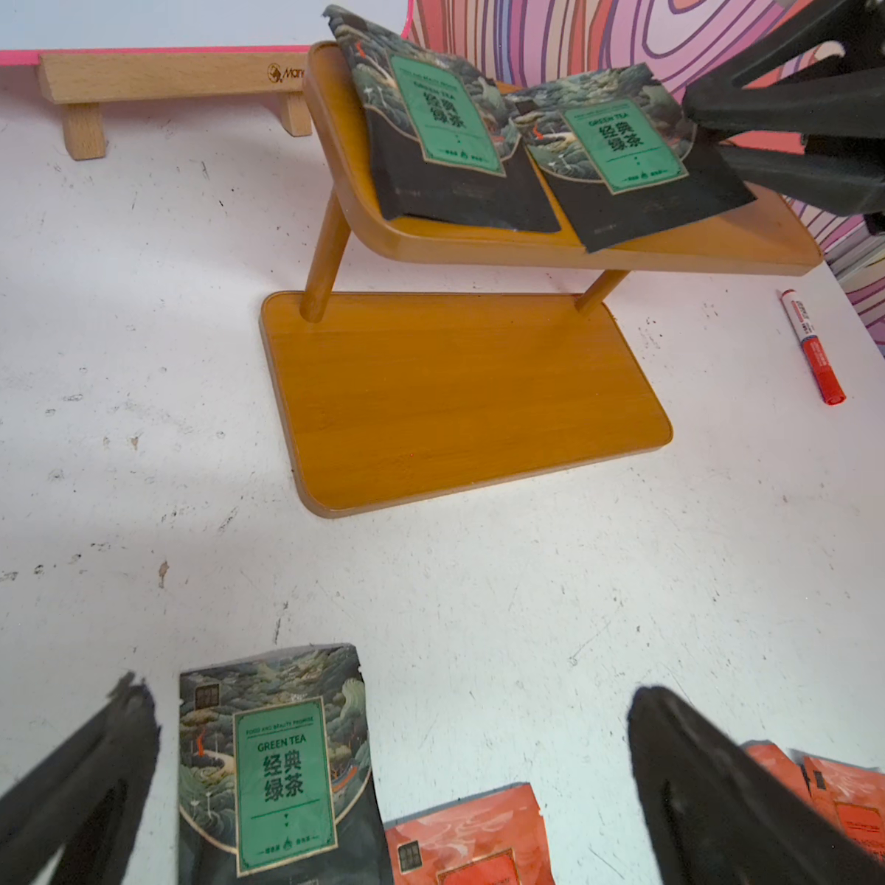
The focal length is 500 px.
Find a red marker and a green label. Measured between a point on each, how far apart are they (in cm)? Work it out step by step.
Red marker: at (795, 308), depth ~ 56.5 cm
Green label: at (283, 763), depth ~ 20.2 cm
Offset across the image ~ 56.9 cm
Depth offset = 56.5 - 20.2 = 36.3 cm
Straight-line distance = sqrt(offset across the image**2 + depth offset**2) = sqrt(56.9**2 + 36.3**2) = 67.5 cm
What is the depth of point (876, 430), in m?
0.522
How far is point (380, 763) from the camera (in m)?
0.220
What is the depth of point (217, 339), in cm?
28.2
